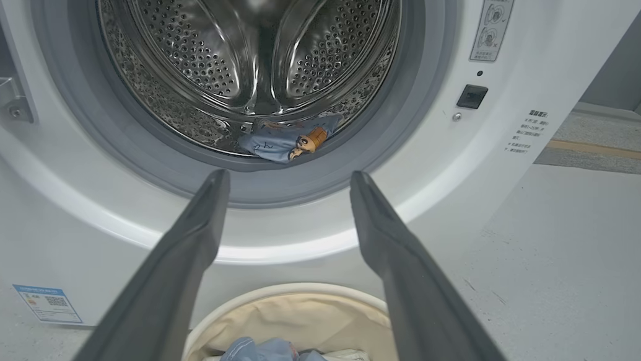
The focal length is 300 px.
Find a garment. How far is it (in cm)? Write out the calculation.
Position in the image: (277, 142)
Edge pixels: (241, 145), (328, 137)
Apparent size = √((328 − 241)² + (145 − 137)²) = 87 px
Physical size ≈ 11.8 cm
Depth = focal length × physical size ÷ apparent size = 300 × 11.8 ÷ 87 = 40.7 cm
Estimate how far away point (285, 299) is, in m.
0.42
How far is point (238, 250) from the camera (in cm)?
40.5
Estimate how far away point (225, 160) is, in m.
0.40
